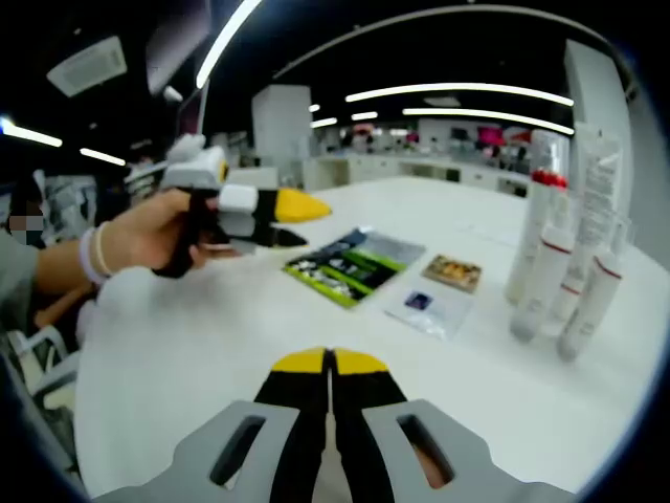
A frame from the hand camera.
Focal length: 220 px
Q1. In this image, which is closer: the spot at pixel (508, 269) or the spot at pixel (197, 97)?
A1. the spot at pixel (508, 269)

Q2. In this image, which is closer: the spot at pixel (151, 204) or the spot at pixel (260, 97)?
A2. the spot at pixel (151, 204)

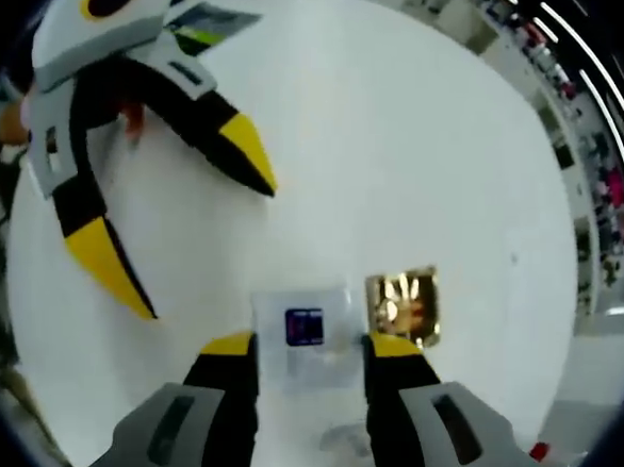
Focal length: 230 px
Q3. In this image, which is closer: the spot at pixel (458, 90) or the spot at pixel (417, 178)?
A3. the spot at pixel (417, 178)

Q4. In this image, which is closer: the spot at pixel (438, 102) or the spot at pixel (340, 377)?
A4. the spot at pixel (340, 377)

